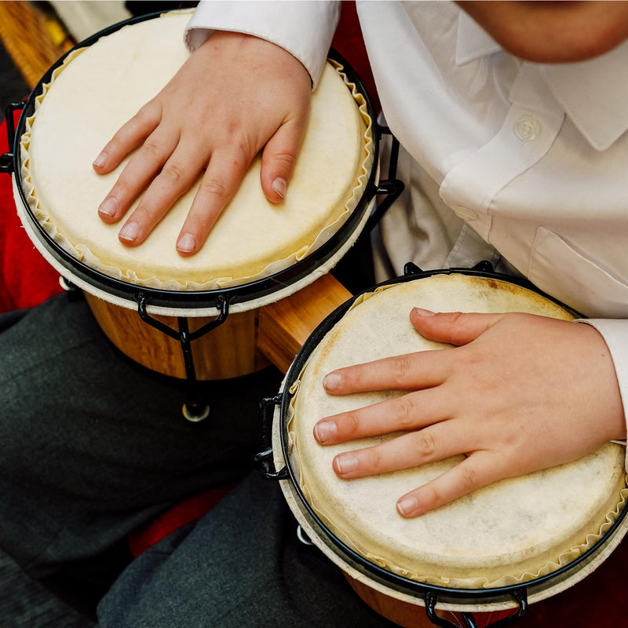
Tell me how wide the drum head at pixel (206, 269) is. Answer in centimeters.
About 19.5 cm
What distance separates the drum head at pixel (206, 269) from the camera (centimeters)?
About 53.3 cm
